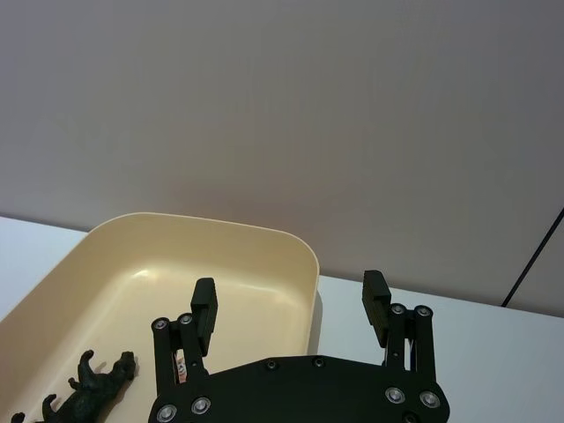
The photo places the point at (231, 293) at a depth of 15.7 inches.
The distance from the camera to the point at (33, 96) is 14.4 inches.
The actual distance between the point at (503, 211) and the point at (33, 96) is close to 19.4 inches.
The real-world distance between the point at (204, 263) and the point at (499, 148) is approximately 12.8 inches.
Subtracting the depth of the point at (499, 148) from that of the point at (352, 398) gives -7.5 inches.
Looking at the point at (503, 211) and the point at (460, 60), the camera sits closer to the point at (460, 60).
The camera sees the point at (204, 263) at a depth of 16.3 inches.
